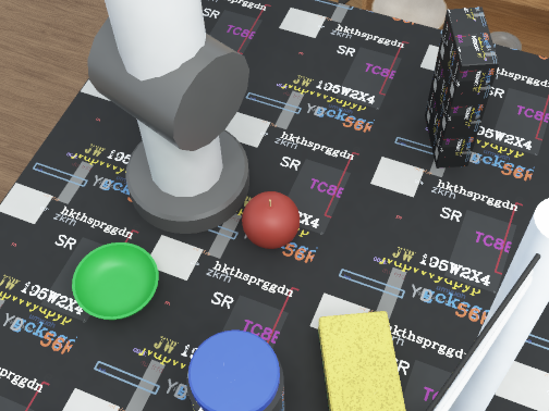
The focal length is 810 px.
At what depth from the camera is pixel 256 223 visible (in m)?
0.88

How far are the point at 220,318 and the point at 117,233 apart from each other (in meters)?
0.17

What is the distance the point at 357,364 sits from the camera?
2.660 feet

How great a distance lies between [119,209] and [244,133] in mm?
183

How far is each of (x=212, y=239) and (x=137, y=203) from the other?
9.5 cm

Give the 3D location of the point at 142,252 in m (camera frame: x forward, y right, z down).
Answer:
(0.897, -0.146, 0.052)

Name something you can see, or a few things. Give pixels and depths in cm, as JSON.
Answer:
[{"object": "bowl", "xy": [114, 281], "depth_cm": 89.8}, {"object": "box", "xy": [460, 86], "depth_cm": 85.3}, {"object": "sponge", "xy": [361, 370], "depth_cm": 80.8}, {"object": "jar", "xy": [238, 395], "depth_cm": 69.2}]

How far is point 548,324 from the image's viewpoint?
0.86m

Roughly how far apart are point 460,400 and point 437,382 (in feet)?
0.63

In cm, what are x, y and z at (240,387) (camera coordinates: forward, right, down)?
(69.6, -2.9, 15.6)

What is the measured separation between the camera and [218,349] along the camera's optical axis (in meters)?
0.71

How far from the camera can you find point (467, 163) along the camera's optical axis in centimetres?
97.2

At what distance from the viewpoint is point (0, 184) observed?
2.11m

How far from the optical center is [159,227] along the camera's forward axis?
0.93 metres

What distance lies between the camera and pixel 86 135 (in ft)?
3.33
